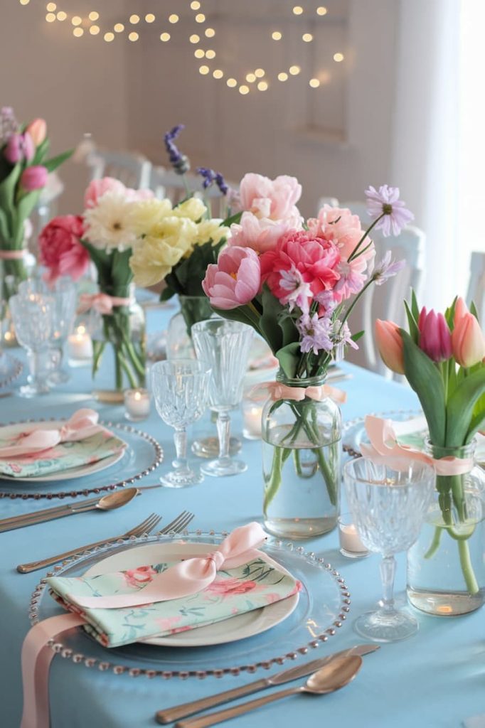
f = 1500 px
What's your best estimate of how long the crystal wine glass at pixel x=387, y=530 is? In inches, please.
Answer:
7.0 inches
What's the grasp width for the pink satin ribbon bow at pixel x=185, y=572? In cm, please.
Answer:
3.5 centimetres
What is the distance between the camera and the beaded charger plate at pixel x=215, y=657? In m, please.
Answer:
1.464 metres
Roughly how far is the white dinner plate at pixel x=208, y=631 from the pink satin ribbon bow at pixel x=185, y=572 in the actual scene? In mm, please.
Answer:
98 millimetres
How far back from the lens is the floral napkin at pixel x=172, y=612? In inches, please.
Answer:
59.7 inches
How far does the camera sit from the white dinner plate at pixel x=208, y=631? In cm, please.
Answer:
149.3 centimetres
